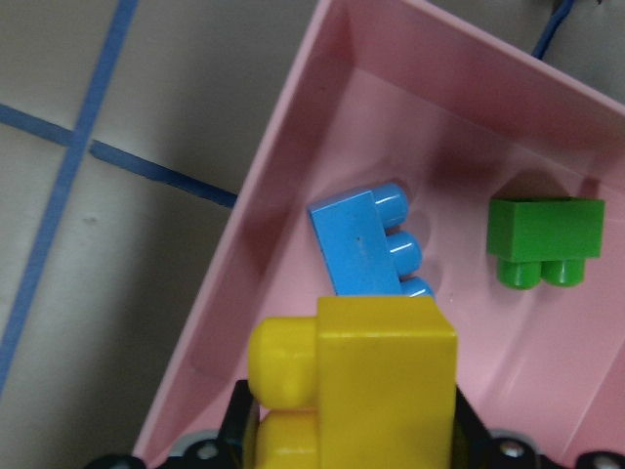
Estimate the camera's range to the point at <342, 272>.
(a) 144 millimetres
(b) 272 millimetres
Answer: b
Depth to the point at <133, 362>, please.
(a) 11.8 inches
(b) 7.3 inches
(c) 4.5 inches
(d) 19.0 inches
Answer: a
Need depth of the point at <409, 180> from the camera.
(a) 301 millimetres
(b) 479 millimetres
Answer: a
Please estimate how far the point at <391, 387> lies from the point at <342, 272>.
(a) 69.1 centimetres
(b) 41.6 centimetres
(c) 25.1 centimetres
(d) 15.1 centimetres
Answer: d
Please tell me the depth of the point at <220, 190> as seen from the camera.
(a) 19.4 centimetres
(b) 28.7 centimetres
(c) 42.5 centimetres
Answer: b
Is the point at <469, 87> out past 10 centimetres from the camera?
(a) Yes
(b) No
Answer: a
